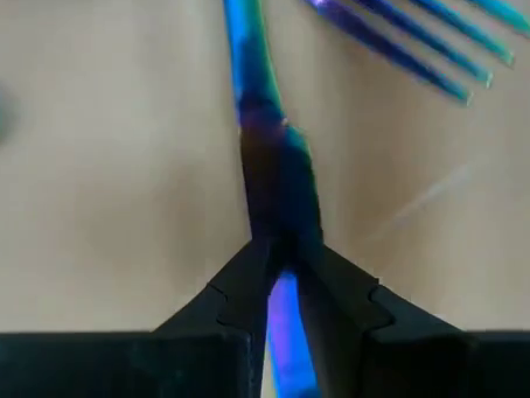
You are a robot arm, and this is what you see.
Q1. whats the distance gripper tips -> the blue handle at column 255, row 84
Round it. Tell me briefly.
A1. Distance is 5 centimeters.

